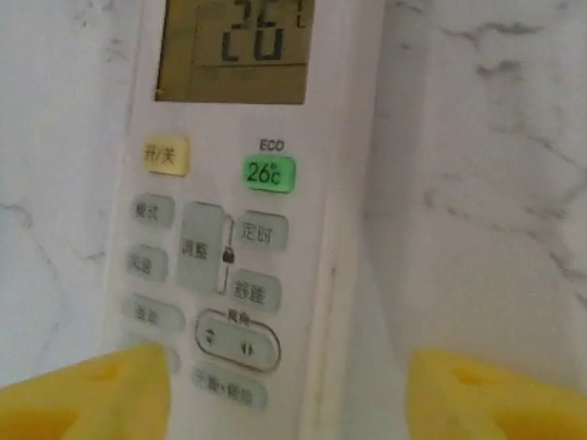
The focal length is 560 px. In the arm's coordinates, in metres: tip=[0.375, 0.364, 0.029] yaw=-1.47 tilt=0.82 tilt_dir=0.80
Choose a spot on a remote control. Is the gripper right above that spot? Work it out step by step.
Remote control: at (243, 142)
Spot straight below the gripper: (288, 375)
Error right in the picture: about -0.009 m
Error up in the picture: about 0.040 m
Picture right, in the arm's axes = (cos(yaw), sin(yaw)) = (cos(-1.47), sin(-1.47)) = (0.101, -0.995)
Picture up, in the arm's axes = (-sin(yaw), cos(yaw)) = (0.995, 0.101)
Move = error right * picture right + error up * picture up = -0.009 * (0.101, -0.995) + 0.040 * (0.995, 0.101) = (0.039, 0.013) m
New position = tip + move = (0.375, 0.364) + (0.039, 0.013) = (0.414, 0.377) m
Length of the move = sqrt(0.039^2 + 0.013^2) = 0.041 m
Lined up (within 0.02 m)? 0.041 >= 0.02, so no
